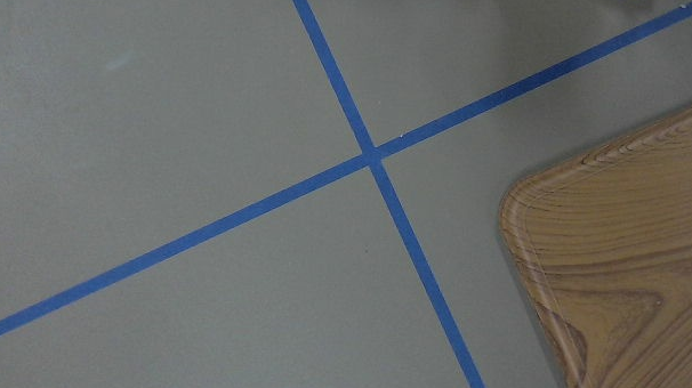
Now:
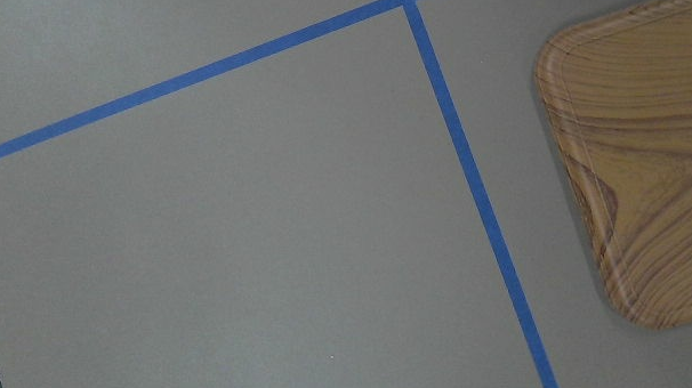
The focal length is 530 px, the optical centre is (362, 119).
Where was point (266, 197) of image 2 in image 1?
[247, 368]
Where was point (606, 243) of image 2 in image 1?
[580, 384]
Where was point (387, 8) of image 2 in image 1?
[353, 170]
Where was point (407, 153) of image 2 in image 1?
[384, 310]
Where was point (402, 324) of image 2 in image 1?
out of view
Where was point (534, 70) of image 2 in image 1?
[499, 221]
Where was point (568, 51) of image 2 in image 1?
[528, 205]
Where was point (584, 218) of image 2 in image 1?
[557, 359]
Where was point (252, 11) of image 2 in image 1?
[219, 182]
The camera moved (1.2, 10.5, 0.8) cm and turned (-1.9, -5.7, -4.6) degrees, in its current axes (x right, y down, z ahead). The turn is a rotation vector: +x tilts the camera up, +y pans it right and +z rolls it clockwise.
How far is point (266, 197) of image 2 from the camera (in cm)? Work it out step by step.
Match in image 1: (247, 368)
Lens distortion: small
Corrected for the turn = (247, 368) rotated by (1.9, 5.7, 4.6) degrees = (284, 335)
Parallax in y = 335 - 197 = 138 px
Pixels from centre = 335 - 119 = 216 px
Depth = (focal length × move down - pixels from centre × move ahead) / parallax = (530 × 10.5 - 216 × 0.8) / 138 = (5565 - 172.8) / 138 = 5392.2 / 138 = 39.1 cm
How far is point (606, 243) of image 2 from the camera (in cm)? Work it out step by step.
Match in image 1: (580, 384)
Lens distortion: small
Corrected for the turn = (580, 384) rotated by (1.9, 5.7, 4.6) degrees = (618, 393)
Parallax in y = 393 - 243 = 150 px
Pixels from centre = 393 - 119 = 274 px
Depth = (focal length × move down - pixels from centre × move ahead) / parallax = (530 × 10.5 - 274 × 0.8) / 150 = (5565 - 219.2) / 150 = 5345.8 / 150 = 35.6 cm
